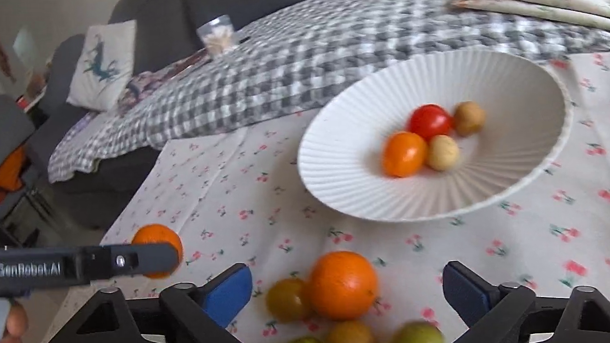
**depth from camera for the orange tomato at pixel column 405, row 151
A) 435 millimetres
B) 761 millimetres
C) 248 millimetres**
C

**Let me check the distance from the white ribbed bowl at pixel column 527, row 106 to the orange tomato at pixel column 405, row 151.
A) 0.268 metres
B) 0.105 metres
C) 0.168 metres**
B

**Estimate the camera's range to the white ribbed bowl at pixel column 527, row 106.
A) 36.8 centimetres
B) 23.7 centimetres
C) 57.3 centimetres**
B

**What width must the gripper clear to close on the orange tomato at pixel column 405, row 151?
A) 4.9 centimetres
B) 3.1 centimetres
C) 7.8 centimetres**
B

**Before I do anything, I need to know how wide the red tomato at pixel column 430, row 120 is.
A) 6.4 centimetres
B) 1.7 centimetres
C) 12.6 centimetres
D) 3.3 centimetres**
D

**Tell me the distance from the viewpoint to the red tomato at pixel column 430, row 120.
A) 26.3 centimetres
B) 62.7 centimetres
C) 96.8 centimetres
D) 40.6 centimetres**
A

